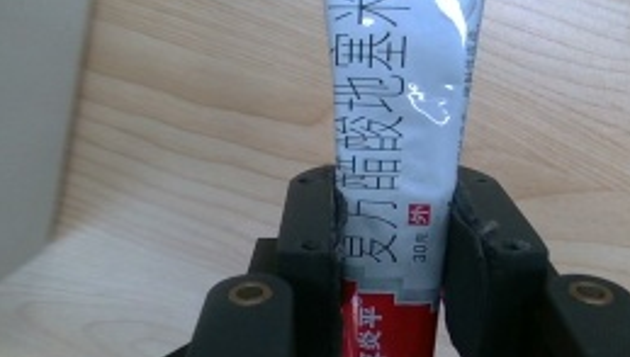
Q1. From the camera, how far is the spot at pixel <375, 338>? Reply in plain English.
A1. Maybe 9.7 cm.

Q2. What's the 3D distance the spot at pixel <188, 222> to the spot at pixel <290, 35>? Reply in plain English.
A2. The distance is about 8.5 cm.

Q3. What's the range from the camera to the spot at pixel <290, 35>? Reply in plain English.
A3. The depth is 19.6 cm.

Q4. How much is the distance from the spot at pixel <560, 246> to the spot at pixel <553, 40>? Reply in plain English.
A4. 8.1 cm or so.

Q5. Tell me if the spot at pixel <188, 222> is nearer to the camera than 40 cm. (Y/N)
A5. Y

Q6. I'd like the distance from the camera to the spot at pixel <553, 40>. Reply in plain English.
A6. Looks like 18.9 cm.

Q7. what is distance of the spot at pixel <560, 246> to the camera
Reply in plain English.
A7. It's roughly 20.6 cm from the lens.

Q8. What's the distance from my viewpoint to the spot at pixel <589, 61>? Reply in plain English.
A8. Around 18.9 cm.

